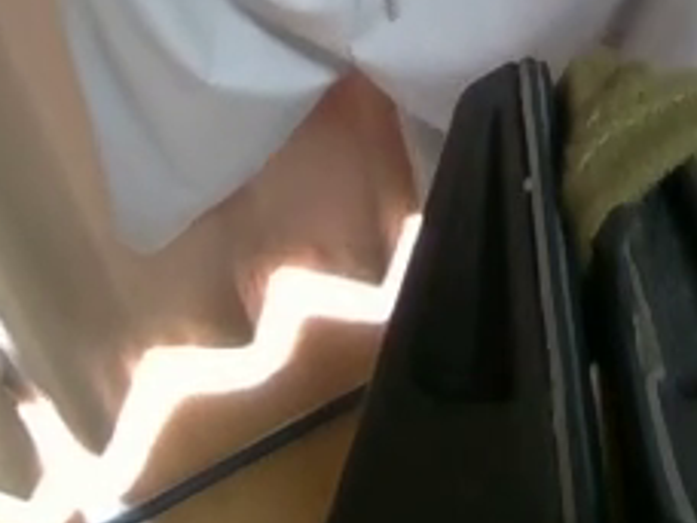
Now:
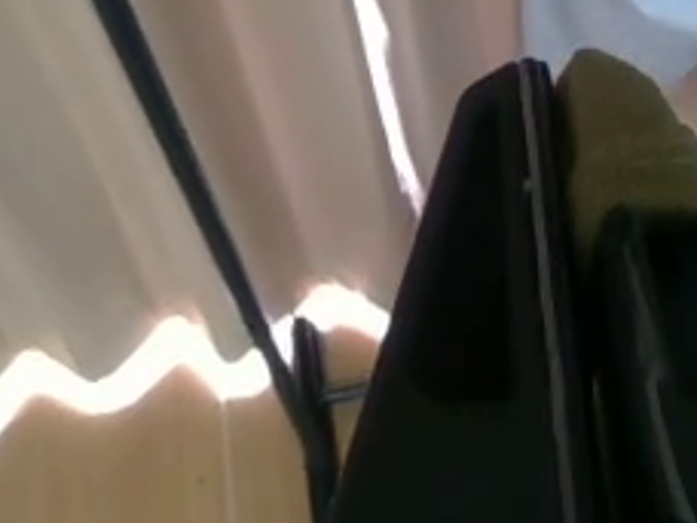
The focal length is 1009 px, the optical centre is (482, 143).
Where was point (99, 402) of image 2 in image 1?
out of view
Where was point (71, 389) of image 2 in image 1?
out of view
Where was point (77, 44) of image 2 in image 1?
out of view
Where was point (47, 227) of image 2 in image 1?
out of view
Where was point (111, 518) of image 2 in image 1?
out of view
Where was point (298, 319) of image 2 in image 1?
out of view
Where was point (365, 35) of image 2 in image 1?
out of view
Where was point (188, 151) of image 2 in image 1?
out of view
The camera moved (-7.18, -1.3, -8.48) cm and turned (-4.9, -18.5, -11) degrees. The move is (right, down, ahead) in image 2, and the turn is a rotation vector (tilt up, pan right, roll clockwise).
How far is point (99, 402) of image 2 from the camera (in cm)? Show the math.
In image 1: out of view, so can't triangulate
Depth by eye ~ 128.7 cm
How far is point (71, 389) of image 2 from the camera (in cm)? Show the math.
In image 1: out of view, so can't triangulate
Depth by eye ~ 129.8 cm
